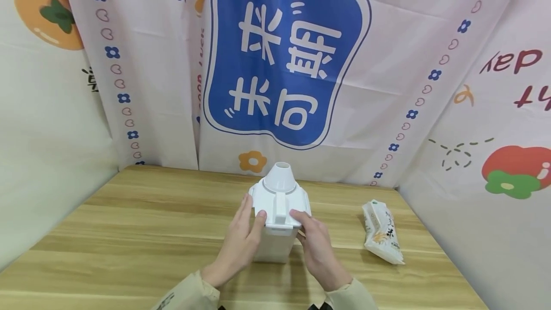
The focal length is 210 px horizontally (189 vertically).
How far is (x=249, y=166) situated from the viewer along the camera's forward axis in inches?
29.27

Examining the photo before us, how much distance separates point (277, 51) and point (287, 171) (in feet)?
1.078

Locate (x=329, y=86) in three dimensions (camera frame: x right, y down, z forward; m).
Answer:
(0.141, -0.224, 0.609)

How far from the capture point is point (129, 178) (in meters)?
0.654

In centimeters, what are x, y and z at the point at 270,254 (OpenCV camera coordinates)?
(-2.7, 25.5, 47.9)

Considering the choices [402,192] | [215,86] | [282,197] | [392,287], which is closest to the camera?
[282,197]

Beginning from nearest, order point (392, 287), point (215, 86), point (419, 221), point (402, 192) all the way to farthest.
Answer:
point (392, 287)
point (215, 86)
point (419, 221)
point (402, 192)

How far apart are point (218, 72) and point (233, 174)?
15.44 inches

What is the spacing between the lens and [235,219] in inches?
15.25

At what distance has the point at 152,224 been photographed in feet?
1.707

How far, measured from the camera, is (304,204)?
456 millimetres

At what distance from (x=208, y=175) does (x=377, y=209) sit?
0.559 metres

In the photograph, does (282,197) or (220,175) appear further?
(220,175)

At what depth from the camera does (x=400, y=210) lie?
709mm

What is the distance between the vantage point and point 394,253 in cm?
50.2

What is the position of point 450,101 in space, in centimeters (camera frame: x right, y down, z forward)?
(52.7, -18.8, 64.9)

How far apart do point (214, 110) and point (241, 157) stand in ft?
0.648

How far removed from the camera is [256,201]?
0.433 metres

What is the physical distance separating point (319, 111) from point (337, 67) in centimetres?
14.1

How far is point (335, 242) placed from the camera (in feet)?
1.819

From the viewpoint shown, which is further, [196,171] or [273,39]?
[196,171]

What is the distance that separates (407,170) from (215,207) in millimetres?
712

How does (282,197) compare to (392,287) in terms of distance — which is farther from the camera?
(392,287)
